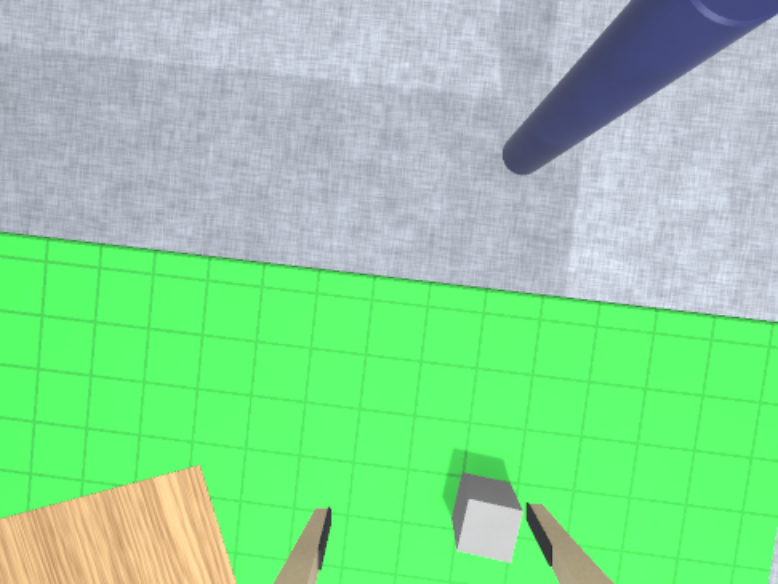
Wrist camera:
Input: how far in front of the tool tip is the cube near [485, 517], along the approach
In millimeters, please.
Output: The approach-axis offset between the TCP and the cube near [485, 517] is 192 millimeters.
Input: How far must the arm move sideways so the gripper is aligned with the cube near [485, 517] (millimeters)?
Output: The horizontal offset in the image from the tool tip to the cube near [485, 517] is 60 millimeters right.
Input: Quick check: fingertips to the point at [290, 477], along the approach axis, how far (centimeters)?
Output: Along the tool axis, the point at [290, 477] sits beyond the tool tip by 24.0 centimeters.
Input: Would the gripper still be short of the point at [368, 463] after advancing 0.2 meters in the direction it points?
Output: yes
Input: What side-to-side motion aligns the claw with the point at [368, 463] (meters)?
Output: Taken left-right from the claw, the point at [368, 463] is located 0.030 meters left.
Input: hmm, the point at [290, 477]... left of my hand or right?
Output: With respect to the fingers, the point at [290, 477] is located on the left.
